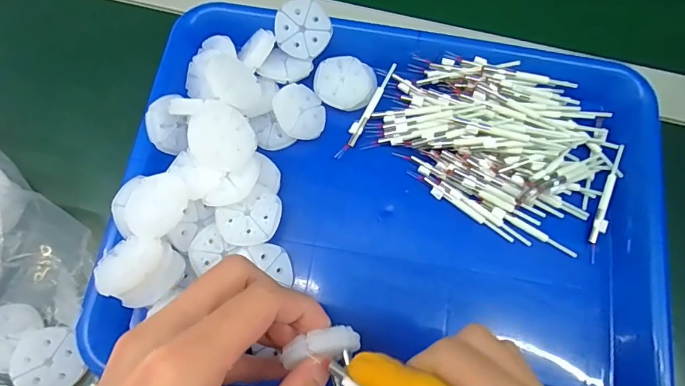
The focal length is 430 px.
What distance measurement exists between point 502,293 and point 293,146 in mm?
167

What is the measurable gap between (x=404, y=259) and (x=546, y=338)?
100 millimetres

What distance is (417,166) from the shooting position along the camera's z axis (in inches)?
11.54

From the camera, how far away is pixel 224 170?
0.825 ft

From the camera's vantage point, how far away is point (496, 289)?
0.274m

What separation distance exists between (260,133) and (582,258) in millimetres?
228

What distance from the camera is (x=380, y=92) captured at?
1.003 feet

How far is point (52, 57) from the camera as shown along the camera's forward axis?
0.356 m

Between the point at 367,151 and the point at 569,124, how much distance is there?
5.42 inches

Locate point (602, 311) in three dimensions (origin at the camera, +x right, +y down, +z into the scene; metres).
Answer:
(0.165, 0.075, 0.274)

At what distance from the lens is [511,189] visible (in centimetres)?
27.8

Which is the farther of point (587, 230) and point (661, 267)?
point (587, 230)

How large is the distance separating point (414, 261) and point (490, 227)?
0.179ft

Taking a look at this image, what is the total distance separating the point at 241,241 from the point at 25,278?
144 millimetres

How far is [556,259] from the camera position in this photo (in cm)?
28.0

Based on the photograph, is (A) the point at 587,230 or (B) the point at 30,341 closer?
(B) the point at 30,341

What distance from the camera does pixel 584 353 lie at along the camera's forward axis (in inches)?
10.54

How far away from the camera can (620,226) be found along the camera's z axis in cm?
28.8

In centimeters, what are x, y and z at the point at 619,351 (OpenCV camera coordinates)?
(16.9, 9.7, 26.4)

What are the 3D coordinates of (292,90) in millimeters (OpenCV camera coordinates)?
(-34, -68, 289)
